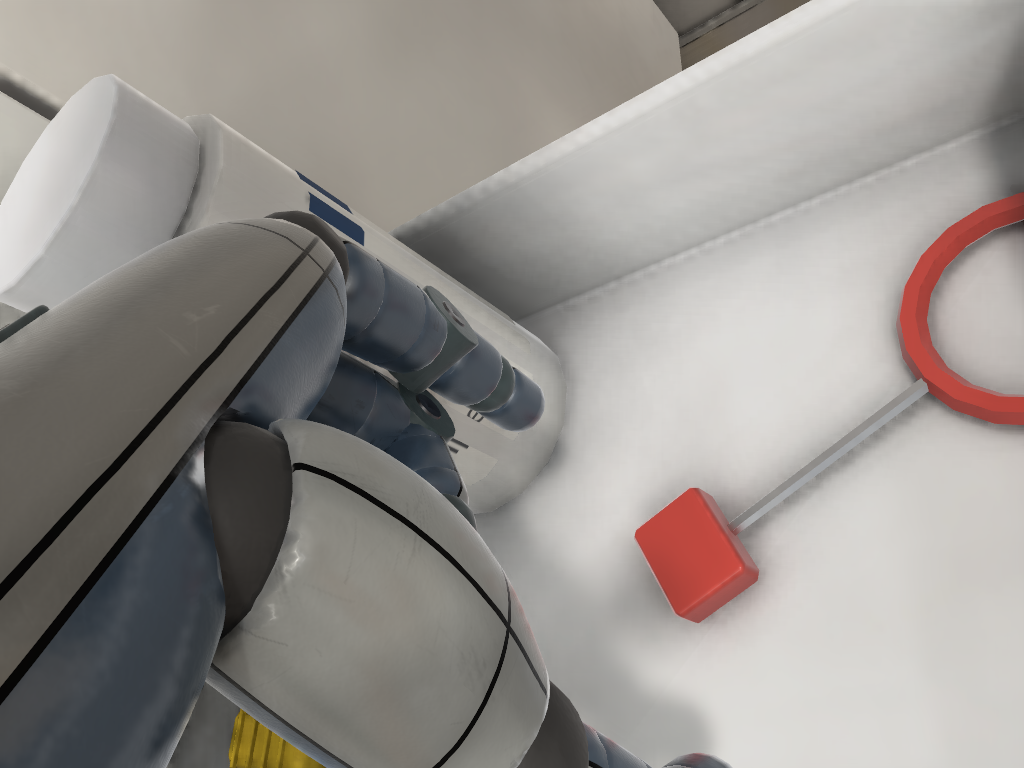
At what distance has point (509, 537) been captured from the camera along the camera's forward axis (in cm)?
28.8

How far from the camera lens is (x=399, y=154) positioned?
16.64 inches

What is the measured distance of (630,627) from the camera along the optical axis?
24.6 cm

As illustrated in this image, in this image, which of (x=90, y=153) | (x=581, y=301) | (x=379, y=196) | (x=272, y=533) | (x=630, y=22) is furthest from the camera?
(x=630, y=22)

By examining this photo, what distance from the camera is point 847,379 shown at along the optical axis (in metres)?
0.23

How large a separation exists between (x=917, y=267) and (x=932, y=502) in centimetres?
6.2

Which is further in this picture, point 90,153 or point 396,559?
point 90,153

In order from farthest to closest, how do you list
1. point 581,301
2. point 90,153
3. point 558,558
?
1. point 581,301
2. point 558,558
3. point 90,153

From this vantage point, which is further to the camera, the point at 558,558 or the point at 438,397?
the point at 558,558

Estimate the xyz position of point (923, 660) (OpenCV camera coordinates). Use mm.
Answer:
(94, 63, 195)

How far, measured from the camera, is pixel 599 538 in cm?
26.5

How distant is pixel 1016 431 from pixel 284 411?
17.9cm

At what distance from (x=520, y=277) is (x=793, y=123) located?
105 millimetres

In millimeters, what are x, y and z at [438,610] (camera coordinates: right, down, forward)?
(-7, 23, 86)

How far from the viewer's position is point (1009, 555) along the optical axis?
0.19 metres

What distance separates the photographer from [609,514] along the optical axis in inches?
10.47

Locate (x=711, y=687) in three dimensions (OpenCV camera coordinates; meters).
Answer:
(0.052, 0.080, 0.224)

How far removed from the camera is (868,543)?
21.3 cm

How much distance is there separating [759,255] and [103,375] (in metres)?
0.23

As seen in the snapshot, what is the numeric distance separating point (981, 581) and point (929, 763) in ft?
0.14

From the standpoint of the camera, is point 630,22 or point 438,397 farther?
point 630,22

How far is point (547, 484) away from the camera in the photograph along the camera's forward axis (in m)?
0.29

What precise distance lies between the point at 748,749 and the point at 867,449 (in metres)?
0.08
